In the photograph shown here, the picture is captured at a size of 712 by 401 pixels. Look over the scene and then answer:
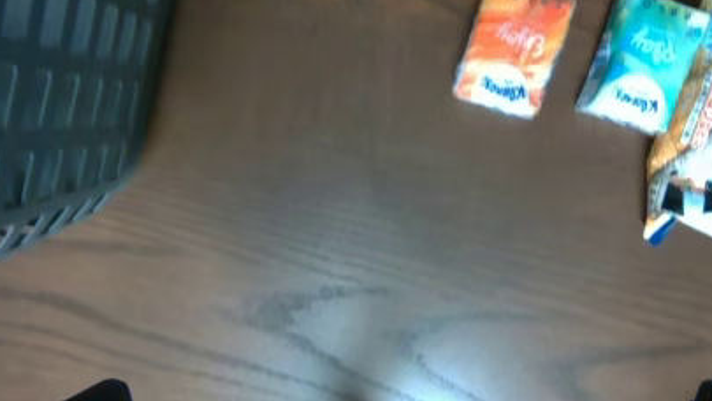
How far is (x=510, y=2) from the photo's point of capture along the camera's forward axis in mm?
326

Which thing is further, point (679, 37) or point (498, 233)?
point (498, 233)

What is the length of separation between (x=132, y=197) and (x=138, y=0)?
0.140 metres

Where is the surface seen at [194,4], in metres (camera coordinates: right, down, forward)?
(-0.104, -0.127, 0.383)

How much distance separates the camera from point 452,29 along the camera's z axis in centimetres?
36.2

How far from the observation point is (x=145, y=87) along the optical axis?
366mm

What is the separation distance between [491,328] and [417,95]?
0.533ft

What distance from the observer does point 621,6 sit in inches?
12.70

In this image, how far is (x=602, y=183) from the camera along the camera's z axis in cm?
35.8

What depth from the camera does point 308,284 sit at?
0.393m

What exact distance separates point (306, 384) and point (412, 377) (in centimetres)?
7.4

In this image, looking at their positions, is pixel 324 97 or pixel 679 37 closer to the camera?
pixel 679 37

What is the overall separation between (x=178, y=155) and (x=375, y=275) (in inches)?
6.09

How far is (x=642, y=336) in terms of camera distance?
1.196 ft

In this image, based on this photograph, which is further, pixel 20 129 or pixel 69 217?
pixel 69 217

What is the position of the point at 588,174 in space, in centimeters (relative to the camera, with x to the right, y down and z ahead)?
(15.1, -1.7, 35.9)

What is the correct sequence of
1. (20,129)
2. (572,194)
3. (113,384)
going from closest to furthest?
(113,384)
(20,129)
(572,194)

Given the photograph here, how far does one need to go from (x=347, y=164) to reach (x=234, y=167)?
7.6cm

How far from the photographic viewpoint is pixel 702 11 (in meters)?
0.322

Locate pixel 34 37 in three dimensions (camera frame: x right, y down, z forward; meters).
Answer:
(-0.123, -0.062, 0.231)

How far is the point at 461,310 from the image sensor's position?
380 millimetres

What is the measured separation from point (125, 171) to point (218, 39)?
0.340 ft

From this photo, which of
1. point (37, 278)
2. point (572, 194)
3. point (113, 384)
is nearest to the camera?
point (113, 384)
